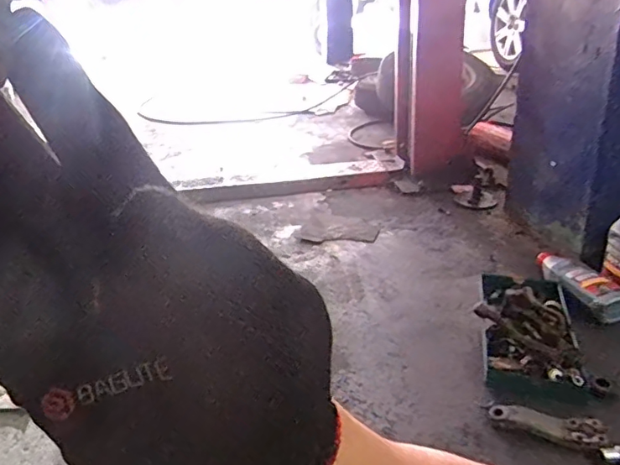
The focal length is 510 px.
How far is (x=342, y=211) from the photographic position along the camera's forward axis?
198.4 cm

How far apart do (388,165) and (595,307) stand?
1201 millimetres

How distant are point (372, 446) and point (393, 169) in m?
2.159

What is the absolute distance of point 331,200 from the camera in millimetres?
2071

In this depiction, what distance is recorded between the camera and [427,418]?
1082 mm

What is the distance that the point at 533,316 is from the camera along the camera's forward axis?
50.32 inches

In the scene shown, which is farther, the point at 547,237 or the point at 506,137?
the point at 506,137

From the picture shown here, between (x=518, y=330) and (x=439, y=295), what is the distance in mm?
228

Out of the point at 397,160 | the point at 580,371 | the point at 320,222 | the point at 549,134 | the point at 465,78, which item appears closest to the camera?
the point at 580,371

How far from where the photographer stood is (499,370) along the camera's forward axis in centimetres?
114.7

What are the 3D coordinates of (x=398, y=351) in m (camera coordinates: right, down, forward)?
(0.197, 0.271, 1.257)

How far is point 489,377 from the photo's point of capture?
3.741 ft

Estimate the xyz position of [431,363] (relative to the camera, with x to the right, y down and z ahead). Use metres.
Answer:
(0.262, 0.285, 1.208)

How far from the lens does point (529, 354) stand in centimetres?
118.0

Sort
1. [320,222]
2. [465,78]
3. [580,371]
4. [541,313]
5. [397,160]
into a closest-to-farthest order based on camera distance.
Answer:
[580,371]
[541,313]
[320,222]
[397,160]
[465,78]

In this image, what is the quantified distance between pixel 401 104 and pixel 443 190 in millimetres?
436

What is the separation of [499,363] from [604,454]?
0.230m

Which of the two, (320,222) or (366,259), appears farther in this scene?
(320,222)

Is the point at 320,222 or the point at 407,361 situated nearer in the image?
the point at 407,361

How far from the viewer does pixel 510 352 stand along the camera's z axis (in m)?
1.188

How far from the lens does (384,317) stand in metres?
1.376

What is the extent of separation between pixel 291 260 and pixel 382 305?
0.361m

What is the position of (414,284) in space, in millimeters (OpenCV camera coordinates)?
(283, 141, 1500)
